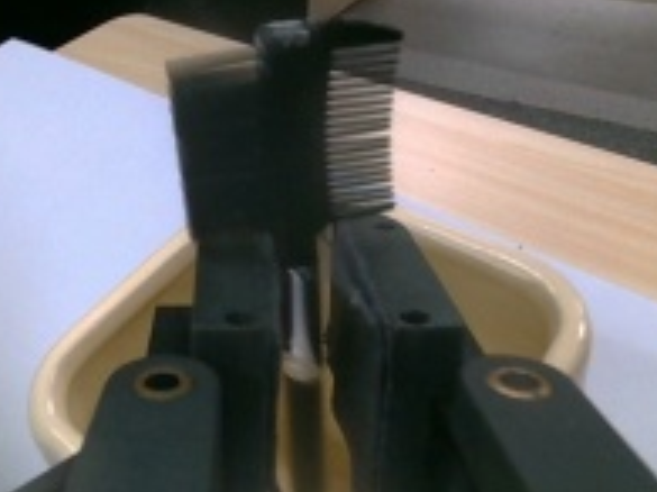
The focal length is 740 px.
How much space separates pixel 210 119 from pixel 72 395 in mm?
69

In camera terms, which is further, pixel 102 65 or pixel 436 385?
pixel 102 65

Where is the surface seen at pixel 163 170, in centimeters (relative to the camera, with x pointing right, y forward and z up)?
(-8.4, 36.1, 3.8)

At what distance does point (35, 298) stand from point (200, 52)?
0.25 m

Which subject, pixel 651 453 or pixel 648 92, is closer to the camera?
pixel 651 453

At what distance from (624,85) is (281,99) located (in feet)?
5.17

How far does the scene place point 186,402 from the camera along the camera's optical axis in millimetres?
65

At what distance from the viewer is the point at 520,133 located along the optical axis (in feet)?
1.28

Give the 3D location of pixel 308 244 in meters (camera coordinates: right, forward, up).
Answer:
(-0.003, 0.093, 0.000)

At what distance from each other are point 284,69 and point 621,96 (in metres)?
1.55

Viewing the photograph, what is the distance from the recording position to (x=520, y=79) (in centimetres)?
159.9

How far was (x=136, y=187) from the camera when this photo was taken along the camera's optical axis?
0.35 meters

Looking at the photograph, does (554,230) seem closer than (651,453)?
No

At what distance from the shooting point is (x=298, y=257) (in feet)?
0.30

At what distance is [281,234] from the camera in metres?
0.09

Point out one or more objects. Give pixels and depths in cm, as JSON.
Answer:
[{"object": "cup", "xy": [75, 375], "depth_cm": 13.2}]

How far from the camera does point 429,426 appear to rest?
0.08 meters

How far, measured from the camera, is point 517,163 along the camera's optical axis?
1.219 ft
